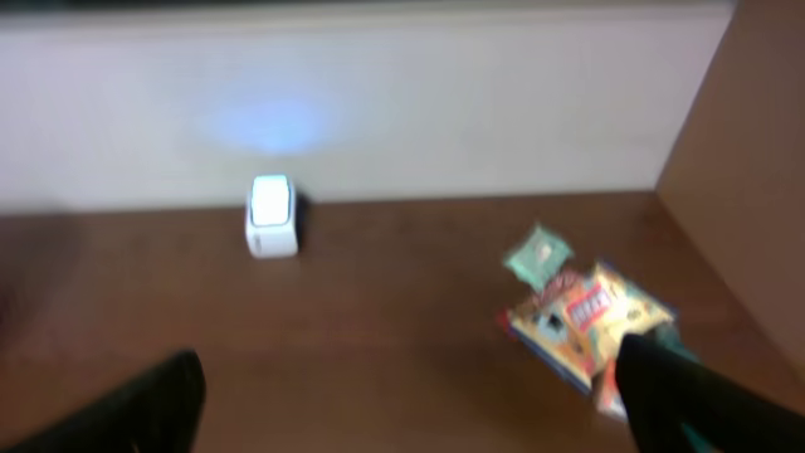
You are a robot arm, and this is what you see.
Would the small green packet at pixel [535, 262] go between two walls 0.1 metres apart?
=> Yes
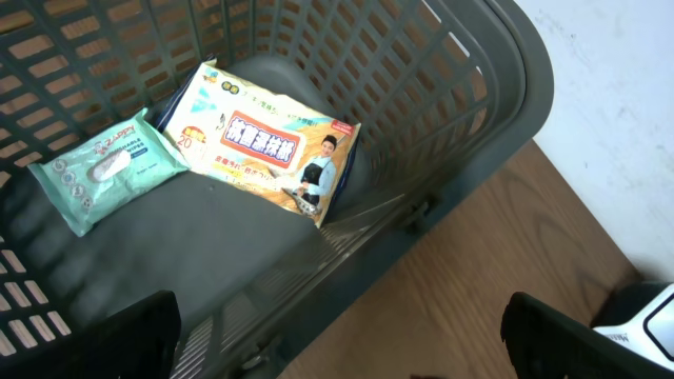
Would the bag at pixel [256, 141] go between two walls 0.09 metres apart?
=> No
